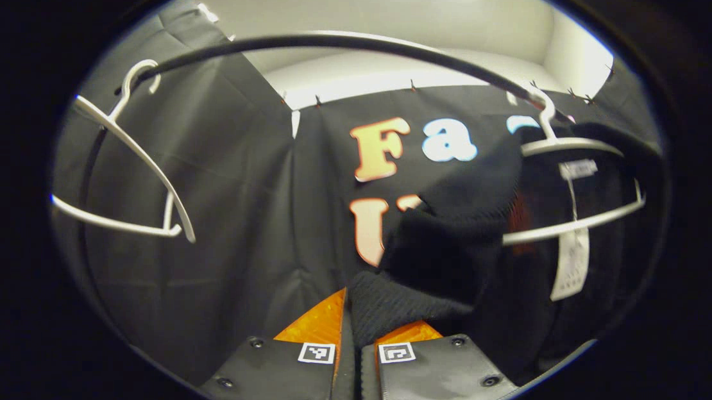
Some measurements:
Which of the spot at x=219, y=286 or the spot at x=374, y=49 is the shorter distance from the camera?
spot at x=374, y=49
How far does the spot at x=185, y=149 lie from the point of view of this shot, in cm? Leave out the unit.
43.2
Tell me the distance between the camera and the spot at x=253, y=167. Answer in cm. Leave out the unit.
73.2
